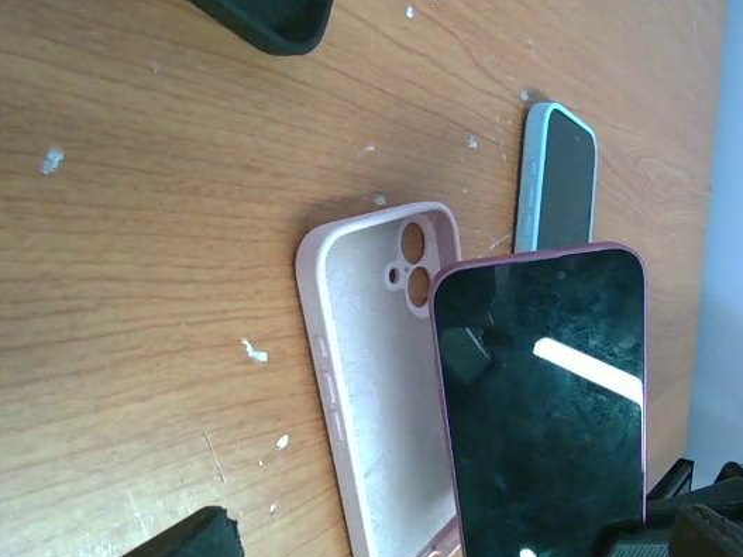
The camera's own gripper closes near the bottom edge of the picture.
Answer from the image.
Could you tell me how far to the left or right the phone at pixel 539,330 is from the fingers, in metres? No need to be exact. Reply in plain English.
To be in line with the phone at pixel 539,330, the fingertips should slide 0.03 metres right.
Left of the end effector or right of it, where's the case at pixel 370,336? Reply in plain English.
To center on the case at pixel 370,336, the arm must translate left.
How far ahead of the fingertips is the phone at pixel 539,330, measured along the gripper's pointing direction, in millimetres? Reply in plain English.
Along the tool axis, the phone at pixel 539,330 sits beyond the tool tip by 90 millimetres.
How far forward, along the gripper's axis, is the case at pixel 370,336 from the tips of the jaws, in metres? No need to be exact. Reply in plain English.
In the gripper's forward direction, the gap from the tips to the case at pixel 370,336 measures 0.11 metres.
